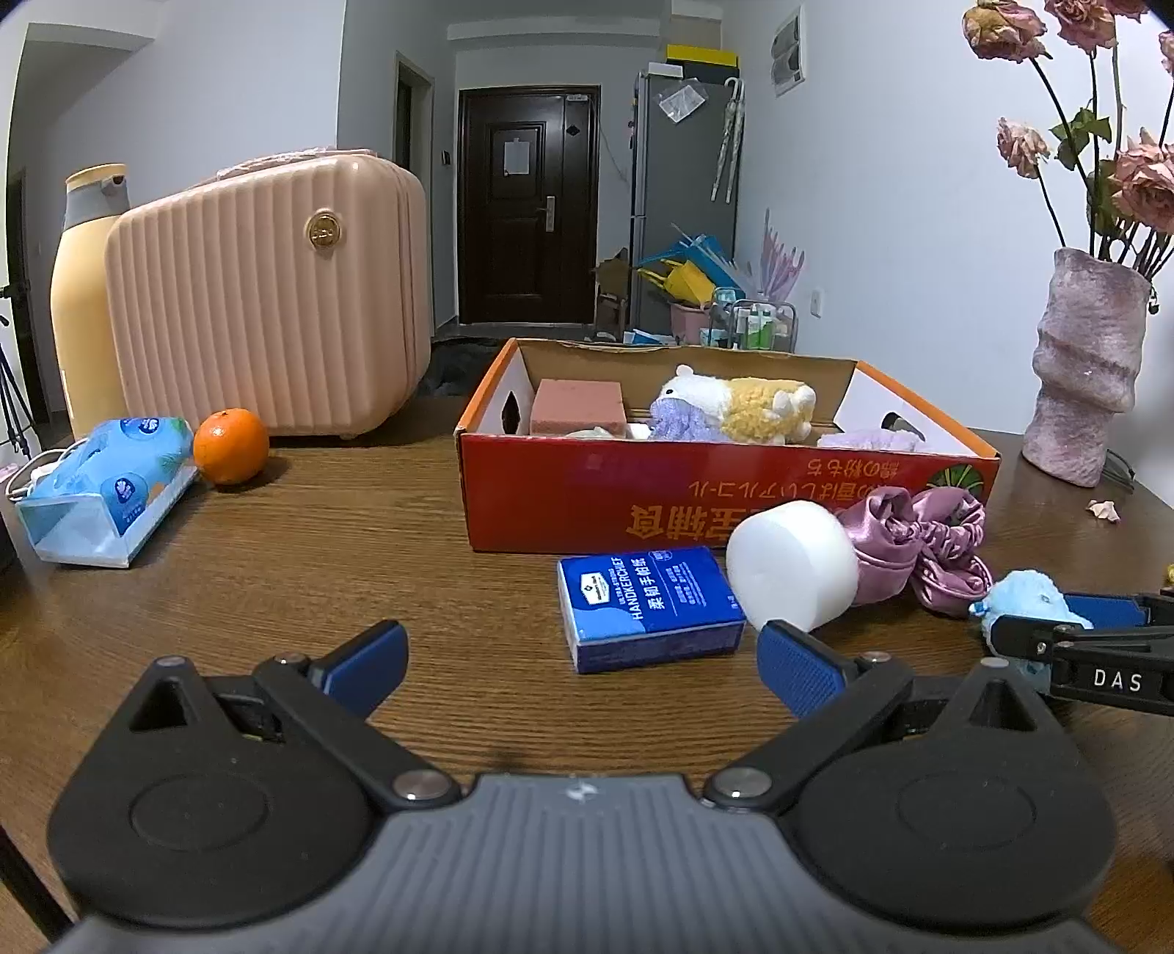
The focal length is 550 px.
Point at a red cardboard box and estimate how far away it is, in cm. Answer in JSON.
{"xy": [536, 494], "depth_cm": 28.1}
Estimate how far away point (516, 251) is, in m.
4.37
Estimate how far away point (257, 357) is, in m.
0.38
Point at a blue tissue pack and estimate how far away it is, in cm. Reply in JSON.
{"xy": [662, 604], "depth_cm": 22.6}
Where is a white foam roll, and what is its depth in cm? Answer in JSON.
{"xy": [789, 558], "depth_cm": 22.0}
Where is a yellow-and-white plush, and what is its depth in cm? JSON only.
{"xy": [752, 409], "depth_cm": 39.9}
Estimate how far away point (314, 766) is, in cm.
5.8
